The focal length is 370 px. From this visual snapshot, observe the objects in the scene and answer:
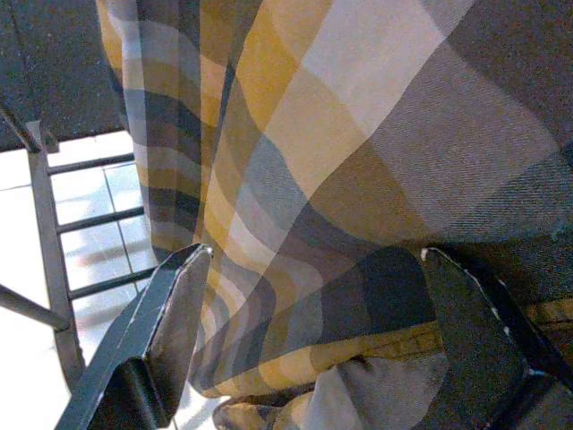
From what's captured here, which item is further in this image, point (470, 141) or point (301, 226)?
point (301, 226)

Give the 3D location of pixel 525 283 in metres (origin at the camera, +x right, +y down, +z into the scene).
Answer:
(0.063, 0.019, 0.097)

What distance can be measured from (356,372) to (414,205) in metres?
0.09

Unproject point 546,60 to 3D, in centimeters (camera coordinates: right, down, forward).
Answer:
(4.8, -2.8, 6.8)

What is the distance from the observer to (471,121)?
3.17 inches

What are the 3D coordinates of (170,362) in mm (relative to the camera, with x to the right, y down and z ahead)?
(-25, 32, 76)

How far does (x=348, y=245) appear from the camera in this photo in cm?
13.7

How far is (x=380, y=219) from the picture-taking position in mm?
113

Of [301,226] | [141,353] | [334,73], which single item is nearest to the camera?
[141,353]

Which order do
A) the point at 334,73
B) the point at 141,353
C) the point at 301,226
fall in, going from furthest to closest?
1. the point at 301,226
2. the point at 334,73
3. the point at 141,353

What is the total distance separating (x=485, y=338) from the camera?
7.8cm

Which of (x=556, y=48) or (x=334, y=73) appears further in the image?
(x=334, y=73)

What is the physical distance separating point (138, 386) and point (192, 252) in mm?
38

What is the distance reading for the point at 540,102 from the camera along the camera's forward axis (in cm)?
7.2

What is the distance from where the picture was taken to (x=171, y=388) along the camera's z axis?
7.7 cm

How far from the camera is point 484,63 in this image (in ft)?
0.24

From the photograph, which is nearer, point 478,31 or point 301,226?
point 478,31

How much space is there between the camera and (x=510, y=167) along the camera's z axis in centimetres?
8.0

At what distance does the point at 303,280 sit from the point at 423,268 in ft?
0.30

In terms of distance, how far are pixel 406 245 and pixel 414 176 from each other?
2.9 cm

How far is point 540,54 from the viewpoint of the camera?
0.224 feet

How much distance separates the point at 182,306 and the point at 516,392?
0.229 feet

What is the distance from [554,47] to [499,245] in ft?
0.16
